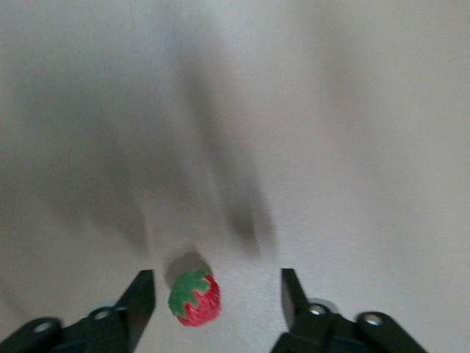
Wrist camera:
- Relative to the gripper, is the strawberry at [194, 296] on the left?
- Yes.
